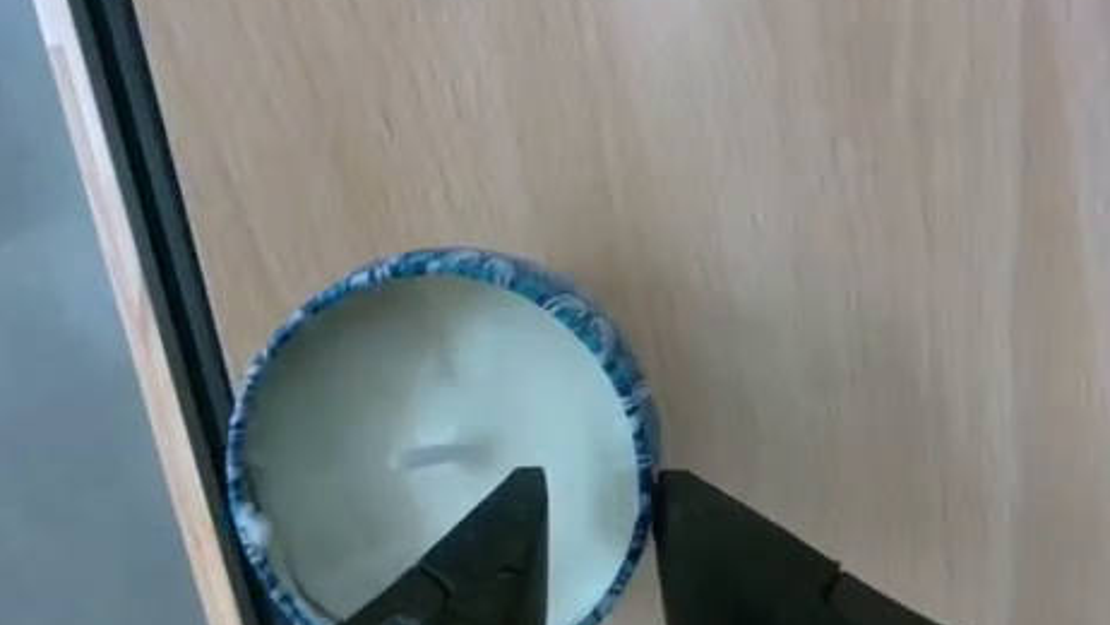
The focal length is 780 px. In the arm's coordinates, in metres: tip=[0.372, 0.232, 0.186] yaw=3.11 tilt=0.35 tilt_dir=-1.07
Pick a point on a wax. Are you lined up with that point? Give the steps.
Wax: pixel (452, 390)
Where the gripper would land: (612, 518)
Offset right in the picture: about -0.024 m
Offset up in the picture: about 0.018 m
Picture right, in the arm's axes = (cos(yaw), sin(yaw)) = (cos(3.11), sin(3.11)) = (-1.000, 0.032)
Picture up, in the arm's axes = (-sin(yaw), cos(yaw)) = (-0.032, -1.000)
Move = offset right * picture right + offset up * picture up = -0.024 * (-1.000, 0.032) + 0.018 * (-0.032, -1.000) = (0.023, -0.019) m
Target = tip + move = (0.372, 0.232) + (0.023, -0.019) = (0.395, 0.213) m
Length of the move = sqrt(0.023^2 + (-0.019)^2) = 0.030 m
Lined up (within 0.02 m)? 0.030 >= 0.02, so no
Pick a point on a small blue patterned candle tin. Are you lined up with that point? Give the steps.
Small blue patterned candle tin: pixel (416, 450)
Where the gripper would land: (612, 518)
Offset right in the picture: about -0.029 m
Offset up in the picture: about 0.009 m
Picture right, in the arm's axes = (cos(yaw), sin(yaw)) = (cos(3.11), sin(3.11)) = (-1.000, 0.032)
Picture up, in the arm's axes = (-sin(yaw), cos(yaw)) = (-0.032, -1.000)
Move = offset right * picture right + offset up * picture up = -0.029 * (-1.000, 0.032) + 0.009 * (-0.032, -1.000) = (0.029, -0.010) m
Target = tip + move = (0.372, 0.232) + (0.029, -0.010) = (0.401, 0.222) m
Length of the move = sqrt(0.029^2 + (-0.010)^2) = 0.031 m
Lined up (within 0.02 m)? 0.031 >= 0.02, so no
